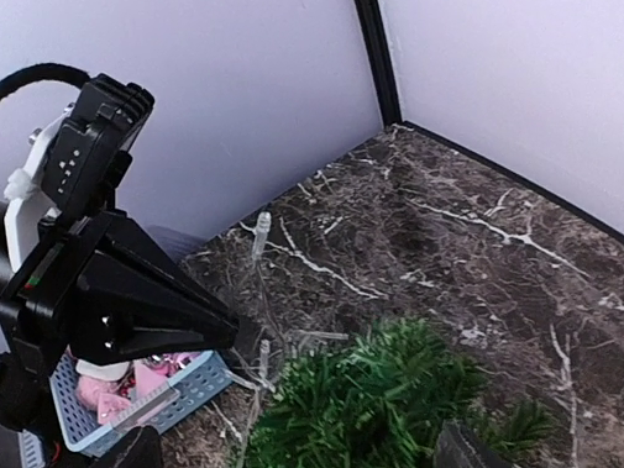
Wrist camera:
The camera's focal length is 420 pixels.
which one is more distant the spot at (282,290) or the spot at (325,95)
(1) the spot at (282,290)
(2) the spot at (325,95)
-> 2
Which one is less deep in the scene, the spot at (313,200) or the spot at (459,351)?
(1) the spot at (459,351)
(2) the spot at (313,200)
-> 1
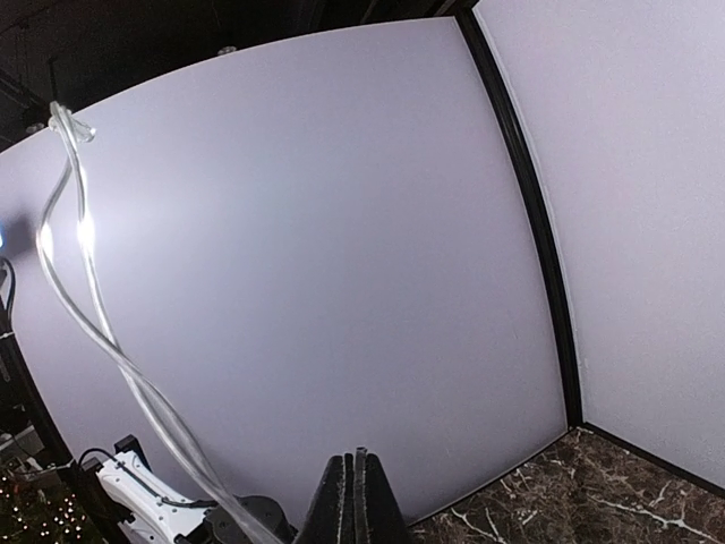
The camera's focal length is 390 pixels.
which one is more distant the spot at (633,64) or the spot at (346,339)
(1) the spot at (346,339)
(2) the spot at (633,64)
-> 1
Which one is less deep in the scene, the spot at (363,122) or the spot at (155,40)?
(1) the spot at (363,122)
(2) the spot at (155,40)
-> 1
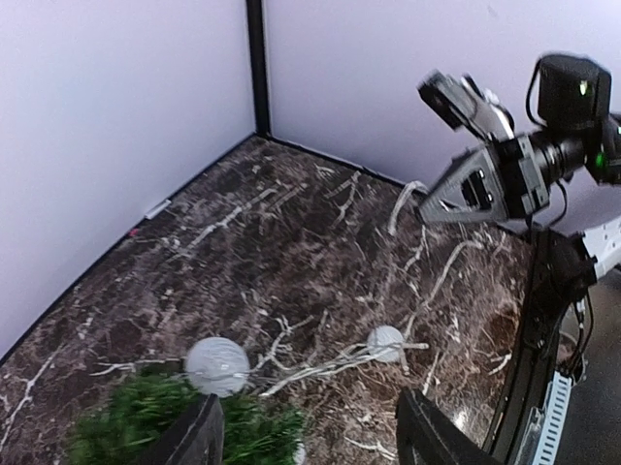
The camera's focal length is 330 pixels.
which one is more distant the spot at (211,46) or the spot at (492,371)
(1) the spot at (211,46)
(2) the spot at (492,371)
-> 1
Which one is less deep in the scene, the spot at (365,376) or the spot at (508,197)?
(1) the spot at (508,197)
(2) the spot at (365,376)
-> 1
